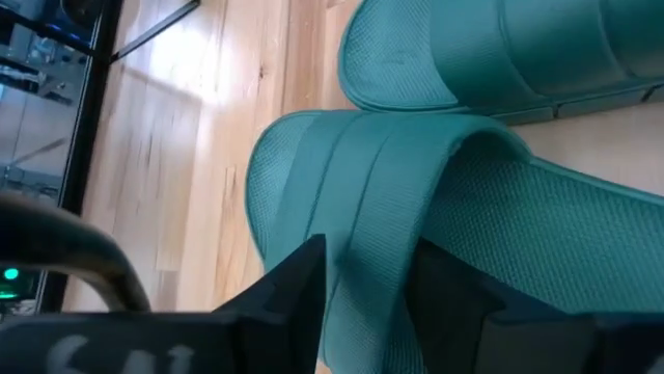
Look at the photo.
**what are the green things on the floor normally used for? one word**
walking

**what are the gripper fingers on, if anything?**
The fingers are on either side of the strap of a teal slide.

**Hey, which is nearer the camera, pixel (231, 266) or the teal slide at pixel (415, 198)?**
teal slide at pixel (415, 198)

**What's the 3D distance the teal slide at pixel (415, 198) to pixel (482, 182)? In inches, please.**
1.6

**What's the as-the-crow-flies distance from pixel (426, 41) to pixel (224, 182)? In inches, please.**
6.8

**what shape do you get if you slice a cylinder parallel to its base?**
a circle

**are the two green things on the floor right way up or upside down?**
right way up

